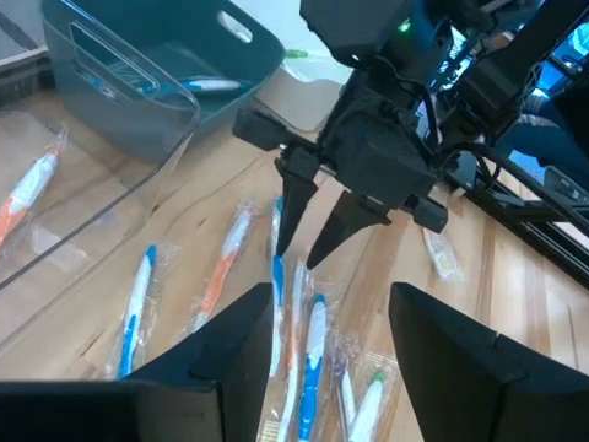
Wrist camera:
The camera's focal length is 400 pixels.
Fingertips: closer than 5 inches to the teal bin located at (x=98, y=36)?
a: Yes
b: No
b

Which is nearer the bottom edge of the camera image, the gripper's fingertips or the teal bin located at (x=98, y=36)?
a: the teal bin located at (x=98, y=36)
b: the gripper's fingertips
b

